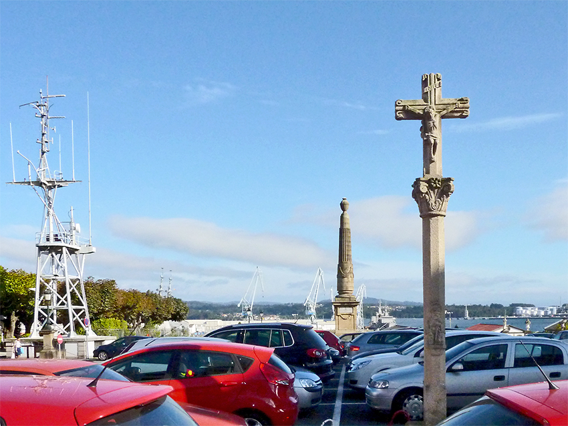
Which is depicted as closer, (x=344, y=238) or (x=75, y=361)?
(x=75, y=361)

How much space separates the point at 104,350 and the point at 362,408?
1995 cm

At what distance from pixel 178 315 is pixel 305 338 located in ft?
180

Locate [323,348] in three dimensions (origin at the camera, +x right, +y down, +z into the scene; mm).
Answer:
(903, 3089, 13656)

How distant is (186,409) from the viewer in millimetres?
6109

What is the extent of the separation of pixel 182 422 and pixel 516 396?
8.07 feet

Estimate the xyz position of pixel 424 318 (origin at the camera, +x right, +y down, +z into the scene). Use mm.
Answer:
(2214, 1667, 9461)

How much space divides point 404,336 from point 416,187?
999 centimetres

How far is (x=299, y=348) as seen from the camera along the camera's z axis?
13430mm

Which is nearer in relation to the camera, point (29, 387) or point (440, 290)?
point (29, 387)

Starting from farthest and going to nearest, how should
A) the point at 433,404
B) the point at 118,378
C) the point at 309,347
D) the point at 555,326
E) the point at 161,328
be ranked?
the point at 161,328 > the point at 555,326 > the point at 309,347 > the point at 433,404 > the point at 118,378

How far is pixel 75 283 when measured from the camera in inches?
1674

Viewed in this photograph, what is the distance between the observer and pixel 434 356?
366 inches

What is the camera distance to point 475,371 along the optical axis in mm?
10258

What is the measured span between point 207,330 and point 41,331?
116ft

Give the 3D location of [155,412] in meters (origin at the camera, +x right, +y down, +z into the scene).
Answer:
(-0.92, 1.43, 4.31)

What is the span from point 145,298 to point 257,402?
2055 inches

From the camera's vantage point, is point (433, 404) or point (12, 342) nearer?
point (433, 404)

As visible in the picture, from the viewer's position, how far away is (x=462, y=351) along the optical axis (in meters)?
10.5

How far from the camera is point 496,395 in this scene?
435 cm

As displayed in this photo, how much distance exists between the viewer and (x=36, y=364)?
7.25 m

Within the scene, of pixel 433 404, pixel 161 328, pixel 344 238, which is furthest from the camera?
pixel 161 328

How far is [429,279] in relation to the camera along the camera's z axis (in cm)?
942
